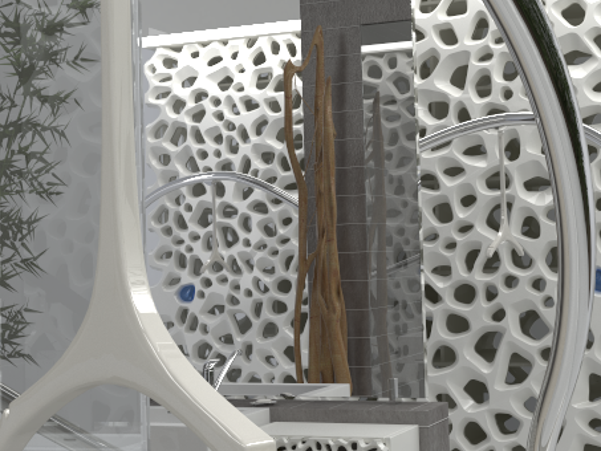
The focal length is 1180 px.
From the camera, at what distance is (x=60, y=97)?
196 centimetres

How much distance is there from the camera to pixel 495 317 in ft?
23.1

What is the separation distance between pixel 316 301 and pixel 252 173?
481mm

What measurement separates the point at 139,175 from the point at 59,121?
0.81 feet

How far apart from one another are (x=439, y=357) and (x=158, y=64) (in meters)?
3.02

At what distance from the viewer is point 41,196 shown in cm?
191

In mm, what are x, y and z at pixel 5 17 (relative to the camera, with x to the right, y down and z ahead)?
(-454, -322, 1848)

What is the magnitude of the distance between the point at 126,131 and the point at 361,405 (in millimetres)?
2927

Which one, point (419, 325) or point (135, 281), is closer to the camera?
point (135, 281)

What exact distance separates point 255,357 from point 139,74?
1.88 metres

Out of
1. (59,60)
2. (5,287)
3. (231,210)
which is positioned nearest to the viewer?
(5,287)

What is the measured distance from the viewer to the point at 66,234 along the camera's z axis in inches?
77.5

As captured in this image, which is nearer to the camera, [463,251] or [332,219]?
[332,219]

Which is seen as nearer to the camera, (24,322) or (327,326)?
(24,322)

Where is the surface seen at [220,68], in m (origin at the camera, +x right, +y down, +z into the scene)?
(-0.27, -0.53, 3.98)

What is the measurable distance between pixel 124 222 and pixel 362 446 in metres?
2.56

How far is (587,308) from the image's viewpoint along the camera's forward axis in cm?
190

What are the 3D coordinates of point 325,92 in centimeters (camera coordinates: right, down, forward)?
(8, -43, 381)

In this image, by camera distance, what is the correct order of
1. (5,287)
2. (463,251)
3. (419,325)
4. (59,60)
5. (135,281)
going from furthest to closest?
(463,251)
(419,325)
(59,60)
(5,287)
(135,281)

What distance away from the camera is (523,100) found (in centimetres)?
581

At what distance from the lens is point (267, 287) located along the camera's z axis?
390 centimetres

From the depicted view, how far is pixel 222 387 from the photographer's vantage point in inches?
156

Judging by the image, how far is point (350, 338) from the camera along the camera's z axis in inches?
148
